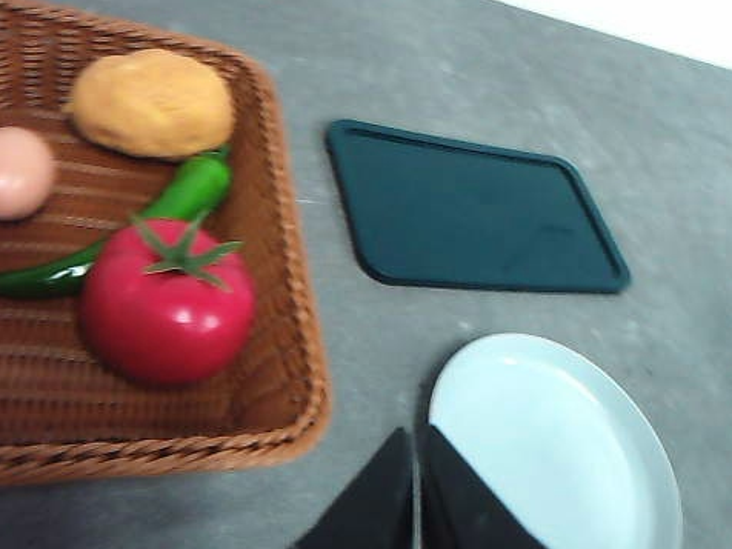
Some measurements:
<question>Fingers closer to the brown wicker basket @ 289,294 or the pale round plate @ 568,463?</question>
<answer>the brown wicker basket</answer>
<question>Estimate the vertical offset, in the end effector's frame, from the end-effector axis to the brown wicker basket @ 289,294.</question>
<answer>down: 6.8 cm</answer>
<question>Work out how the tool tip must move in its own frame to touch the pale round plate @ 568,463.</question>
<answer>right: 10.0 cm, down: 20.9 cm, forward: 29.1 cm</answer>
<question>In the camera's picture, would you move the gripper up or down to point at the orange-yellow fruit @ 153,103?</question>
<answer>up</answer>
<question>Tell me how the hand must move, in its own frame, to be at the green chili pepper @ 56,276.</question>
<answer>left: 18.3 cm, down: 5.1 cm, forward: 22.7 cm</answer>
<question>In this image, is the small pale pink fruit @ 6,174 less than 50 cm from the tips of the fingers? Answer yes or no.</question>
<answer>yes</answer>
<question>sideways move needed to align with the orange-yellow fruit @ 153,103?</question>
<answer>left: 15.4 cm</answer>
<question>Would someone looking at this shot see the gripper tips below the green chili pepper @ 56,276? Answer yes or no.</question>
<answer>yes</answer>
